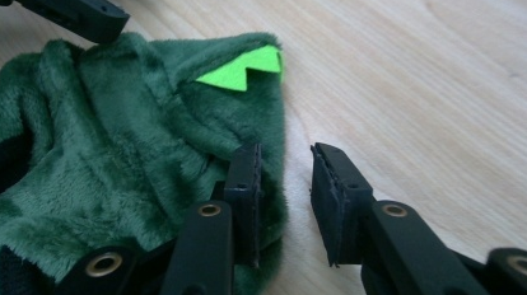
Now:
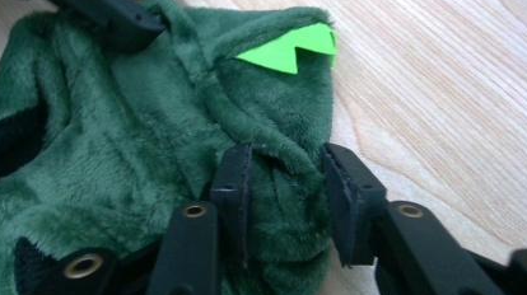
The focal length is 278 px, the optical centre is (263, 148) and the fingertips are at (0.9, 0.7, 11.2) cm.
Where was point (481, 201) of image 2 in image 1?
[422, 192]
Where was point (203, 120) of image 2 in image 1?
[168, 136]
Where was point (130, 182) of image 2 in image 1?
[100, 194]
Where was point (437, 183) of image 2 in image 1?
[381, 179]
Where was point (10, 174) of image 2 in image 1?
out of view
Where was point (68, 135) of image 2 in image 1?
[49, 158]
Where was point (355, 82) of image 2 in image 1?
[306, 93]
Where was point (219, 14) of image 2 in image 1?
[183, 45]
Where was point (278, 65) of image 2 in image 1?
[231, 84]
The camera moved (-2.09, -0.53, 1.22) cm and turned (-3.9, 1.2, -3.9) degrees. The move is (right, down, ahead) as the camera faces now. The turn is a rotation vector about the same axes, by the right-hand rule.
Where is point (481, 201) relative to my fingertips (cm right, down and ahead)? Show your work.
In image 1: (422, 192)
Lens distortion: small
With the camera's turn undone = (422, 192) rotated by (3.9, -1.2, 3.9) degrees = (410, 183)
Parallax in x = 410 - 481 = -71 px
Pixels from centre = 410 - 263 = 147 px
Depth = (focal length * move right - pixels from centre * move ahead) / parallax = (278 * (-2.09) - 147 * 1.22) / (-71) = (-581.02 - 179.34) / (-71) = -760.36 / (-71) = 10.7 cm
Right of the camera = (x - centre x) * depth / focal length = (481 - 263) * 10.7 / 278 = 8.4 cm
Down from the camera = (y - centre y) * depth / focal length = (201 - 148) * 10.7 / 278 = 2.0 cm
Offset = (right, down, depth) - fingertips = (8.4, 2.0, 10.7) - (0.9, 0.7, 11.2) = (7.5, 1.3, -0.5) cm
Is that point where the fingertips would close? no
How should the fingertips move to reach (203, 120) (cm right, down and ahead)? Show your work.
In image 1: (168, 136)
Lens distortion: small
With the camera's turn undone = (168, 136) rotated by (3.9, -1.2, 3.9) degrees = (163, 110)
Parallax in x = 163 - 203 = -40 px
Pixels from centre = 163 - 263 = -100 px
Depth = (focal length * move right - pixels from centre * move ahead) / parallax = (278 * (-2.09) - (-100) * 1.22) / (-40) = (-581.02 - (-122)) / (-40) = -459.02 / (-40) = 11.5 cm
Right of the camera = (x - centre x) * depth / focal length = (203 - 263) * 11.5 / 278 = -2.5 cm
Down from the camera = (y - centre y) * depth / focal length = (120 - 148) * 11.5 / 278 = -1.2 cm
Offset = (right, down, depth) - fingertips = (-2.5, -1.2, 11.5) - (0.9, 0.7, 11.2) = (-3.4, -1.9, 0.3) cm
Is that point where the fingertips would close? maybe
